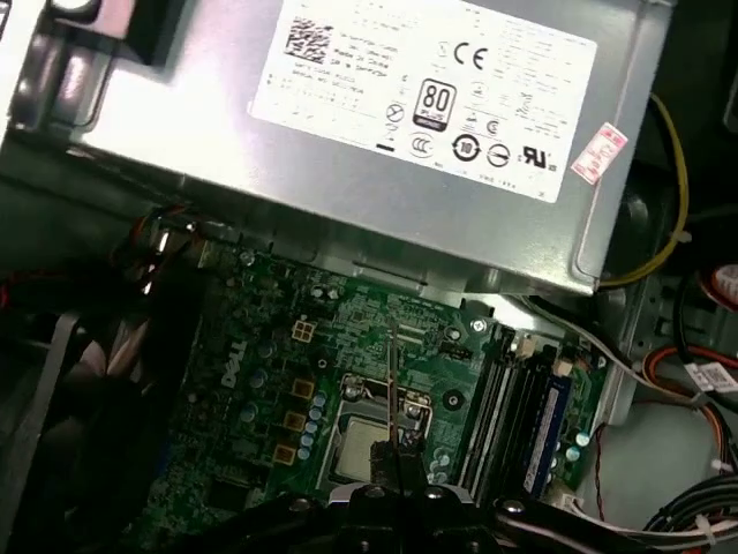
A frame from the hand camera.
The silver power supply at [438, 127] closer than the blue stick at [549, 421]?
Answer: yes
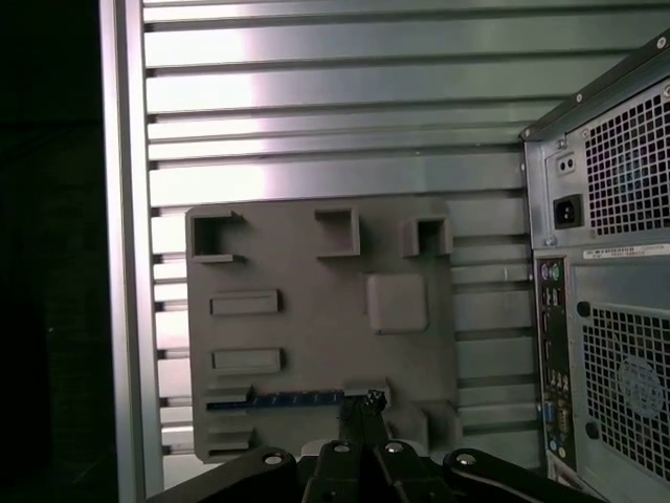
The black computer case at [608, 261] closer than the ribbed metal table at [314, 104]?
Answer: yes
